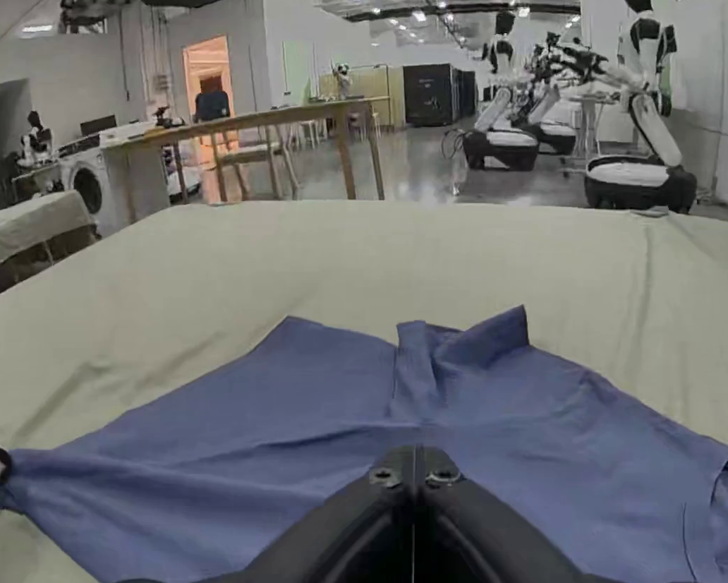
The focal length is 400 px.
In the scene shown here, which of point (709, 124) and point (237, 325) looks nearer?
point (237, 325)

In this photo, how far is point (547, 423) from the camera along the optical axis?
0.309 metres

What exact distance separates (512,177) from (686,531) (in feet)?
11.604

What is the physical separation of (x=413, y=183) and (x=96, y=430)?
3.364m

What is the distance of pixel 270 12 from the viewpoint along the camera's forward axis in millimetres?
5866

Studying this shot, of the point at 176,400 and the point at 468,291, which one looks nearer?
the point at 176,400

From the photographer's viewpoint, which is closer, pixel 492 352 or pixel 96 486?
pixel 96 486

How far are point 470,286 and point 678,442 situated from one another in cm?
37.1

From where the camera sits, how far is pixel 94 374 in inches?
17.98

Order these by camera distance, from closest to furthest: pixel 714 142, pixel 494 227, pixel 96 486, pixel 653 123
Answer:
1. pixel 96 486
2. pixel 494 227
3. pixel 653 123
4. pixel 714 142

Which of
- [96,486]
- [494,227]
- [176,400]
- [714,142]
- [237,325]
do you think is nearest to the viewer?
[96,486]

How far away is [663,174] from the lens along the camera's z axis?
1.794 metres

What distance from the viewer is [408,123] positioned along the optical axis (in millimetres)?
7425

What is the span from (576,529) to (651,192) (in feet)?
7.557

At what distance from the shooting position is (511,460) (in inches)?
11.14

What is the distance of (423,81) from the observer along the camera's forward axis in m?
6.969

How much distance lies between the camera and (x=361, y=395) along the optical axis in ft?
1.253

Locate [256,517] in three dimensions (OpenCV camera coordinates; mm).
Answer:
(-84, 168, 265)

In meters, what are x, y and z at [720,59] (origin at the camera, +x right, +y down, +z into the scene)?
(2.566, -1.727, 1.792)

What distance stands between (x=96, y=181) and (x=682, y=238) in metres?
3.097

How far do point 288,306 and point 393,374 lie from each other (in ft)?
0.758

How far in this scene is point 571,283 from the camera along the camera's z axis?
0.545 meters

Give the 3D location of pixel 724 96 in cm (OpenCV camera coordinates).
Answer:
(258.5, -143.8, 186.1)
